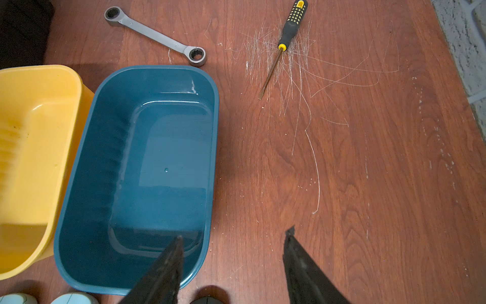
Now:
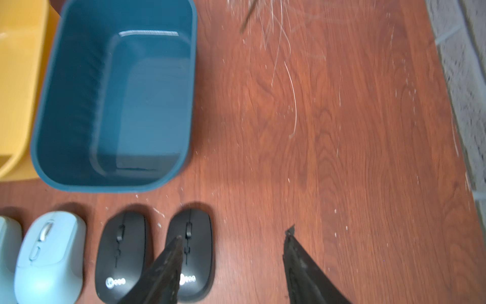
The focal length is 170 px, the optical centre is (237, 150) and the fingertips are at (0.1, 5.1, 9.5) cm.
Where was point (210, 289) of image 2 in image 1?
out of view
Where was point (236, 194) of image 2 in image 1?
[256, 278]
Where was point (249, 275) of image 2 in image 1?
out of view
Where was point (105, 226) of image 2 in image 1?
out of view
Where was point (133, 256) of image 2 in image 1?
out of view
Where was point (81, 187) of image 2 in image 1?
[97, 286]
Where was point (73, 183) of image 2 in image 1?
[90, 281]
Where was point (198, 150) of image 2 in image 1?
[216, 226]
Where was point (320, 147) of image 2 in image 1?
[347, 227]
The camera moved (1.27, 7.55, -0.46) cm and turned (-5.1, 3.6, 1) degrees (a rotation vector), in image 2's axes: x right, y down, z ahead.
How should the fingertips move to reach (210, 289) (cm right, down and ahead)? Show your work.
Match in image 1: out of view, so can't triangulate
Depth ≈ 20.1 cm
Right of the camera ≈ -3.2 cm
Down from the camera ≈ 15.2 cm
Offset = (right, down, depth) - fingertips = (-3.2, 15.2, 20.1) - (0.1, 5.1, 9.5) = (-3.3, 10.1, 10.6) cm
Would closing now pinch that exact spot? no
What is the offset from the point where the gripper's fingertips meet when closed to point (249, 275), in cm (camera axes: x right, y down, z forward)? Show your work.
Match in image 1: out of view, so can't triangulate
Depth ≈ 21.4 cm
Right of the camera ≈ 1.5 cm
Down from the camera ≈ 14.6 cm
Offset = (right, down, depth) - fingertips = (1.5, 14.6, 21.4) - (0.1, 5.1, 9.5) = (1.4, 9.5, 11.9) cm
Would closing now pinch that exact spot? no
